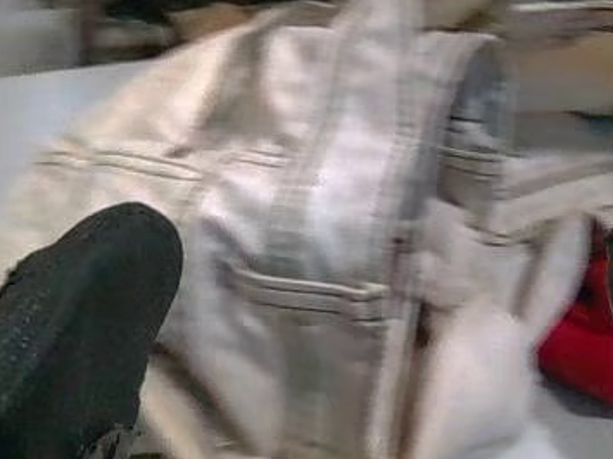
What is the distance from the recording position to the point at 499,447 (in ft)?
0.92

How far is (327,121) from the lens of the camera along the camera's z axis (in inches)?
9.61

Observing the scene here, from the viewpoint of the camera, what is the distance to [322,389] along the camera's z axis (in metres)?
0.24

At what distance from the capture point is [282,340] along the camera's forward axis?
232mm

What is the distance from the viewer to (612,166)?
35.9cm

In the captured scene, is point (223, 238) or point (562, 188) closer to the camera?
point (223, 238)

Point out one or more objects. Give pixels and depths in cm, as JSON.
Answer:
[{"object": "cream jacket", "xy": [361, 221], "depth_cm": 21.7}]

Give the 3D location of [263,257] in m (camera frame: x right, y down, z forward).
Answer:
(-0.014, 0.009, 0.224)

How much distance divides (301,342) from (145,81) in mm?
206

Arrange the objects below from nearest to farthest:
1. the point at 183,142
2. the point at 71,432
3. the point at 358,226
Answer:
1. the point at 71,432
2. the point at 358,226
3. the point at 183,142

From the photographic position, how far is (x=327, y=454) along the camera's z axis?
0.25 m

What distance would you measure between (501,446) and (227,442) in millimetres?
110

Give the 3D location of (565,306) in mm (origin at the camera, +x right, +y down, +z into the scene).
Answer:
(114, 34, 307)

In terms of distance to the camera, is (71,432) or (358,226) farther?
(358,226)

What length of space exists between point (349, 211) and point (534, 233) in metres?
0.14

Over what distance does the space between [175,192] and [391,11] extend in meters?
0.11

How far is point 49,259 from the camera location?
0.257 ft

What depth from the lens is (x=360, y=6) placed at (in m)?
0.26
